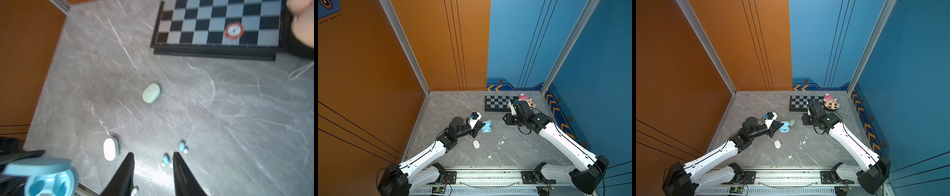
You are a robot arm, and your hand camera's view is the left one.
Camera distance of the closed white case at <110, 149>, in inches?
12.9in.
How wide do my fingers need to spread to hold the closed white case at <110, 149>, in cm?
I'd estimate 4.8cm.
